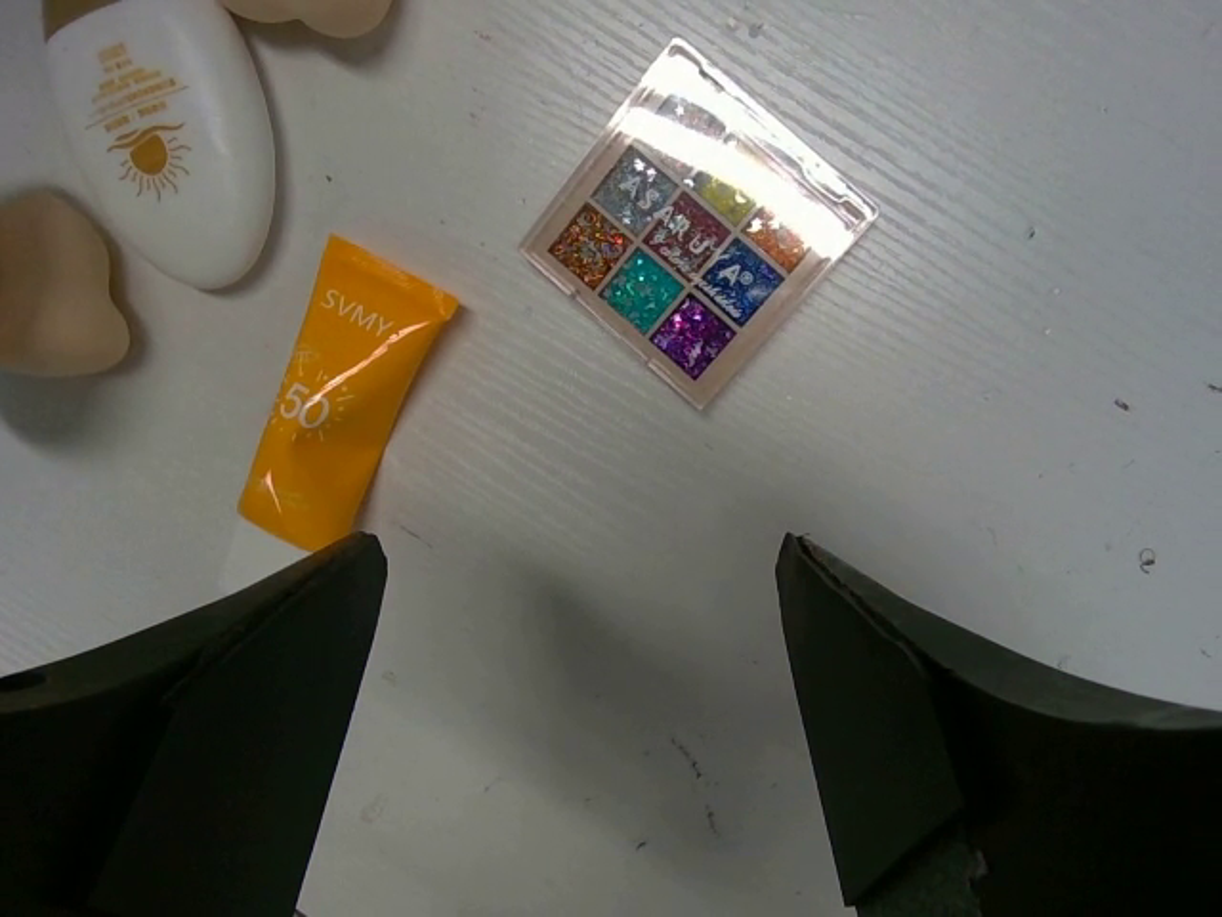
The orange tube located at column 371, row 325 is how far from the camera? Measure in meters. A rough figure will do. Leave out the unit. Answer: 0.21
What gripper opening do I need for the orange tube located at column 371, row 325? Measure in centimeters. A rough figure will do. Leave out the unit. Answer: 3
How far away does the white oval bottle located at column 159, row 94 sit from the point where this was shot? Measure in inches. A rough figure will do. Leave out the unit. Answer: 8
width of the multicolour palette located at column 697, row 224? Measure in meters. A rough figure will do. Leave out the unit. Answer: 0.07
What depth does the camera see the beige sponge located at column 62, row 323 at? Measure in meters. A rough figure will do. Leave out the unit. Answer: 0.22
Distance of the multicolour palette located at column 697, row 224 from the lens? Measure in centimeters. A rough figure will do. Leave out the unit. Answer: 21
